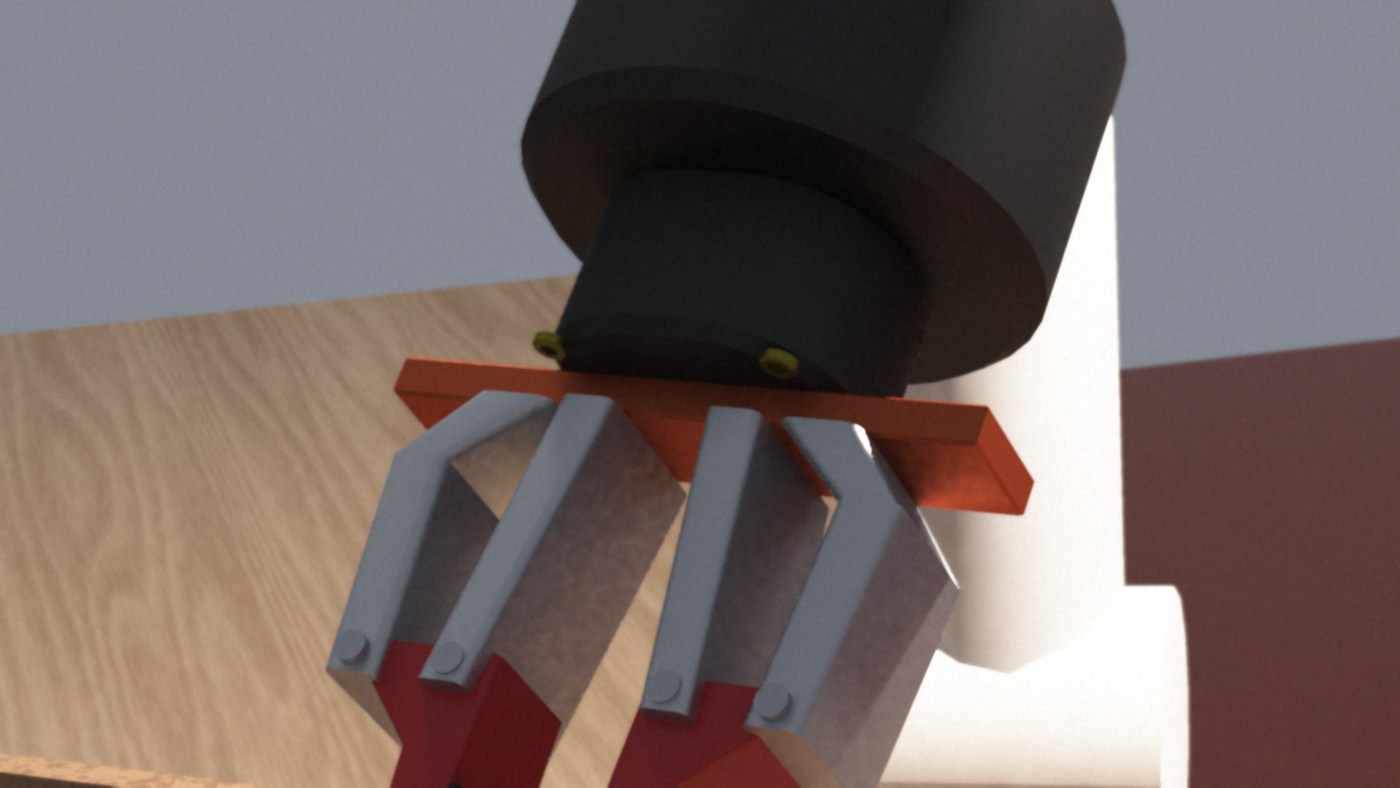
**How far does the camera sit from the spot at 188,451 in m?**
1.797

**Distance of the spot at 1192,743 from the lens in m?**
3.887

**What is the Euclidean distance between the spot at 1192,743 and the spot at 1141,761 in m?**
3.083

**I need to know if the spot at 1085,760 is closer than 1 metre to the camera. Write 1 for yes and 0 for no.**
1

